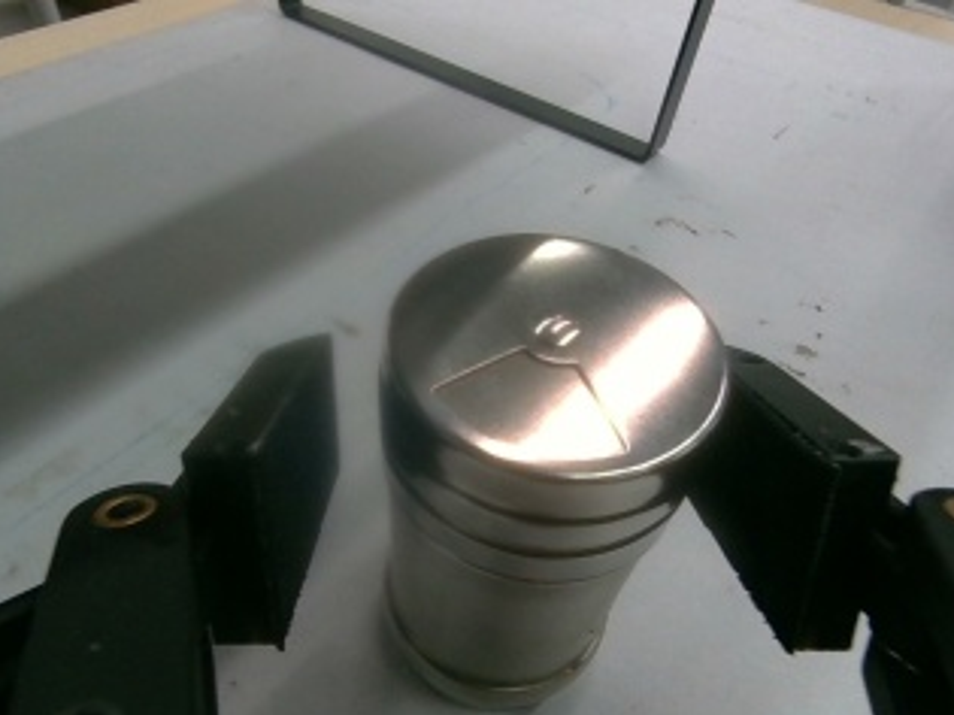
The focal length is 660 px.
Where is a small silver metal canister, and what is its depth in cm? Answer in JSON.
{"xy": [555, 371], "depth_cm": 6.2}
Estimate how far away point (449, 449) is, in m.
0.07
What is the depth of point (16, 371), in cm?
17.0
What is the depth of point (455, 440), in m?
0.07
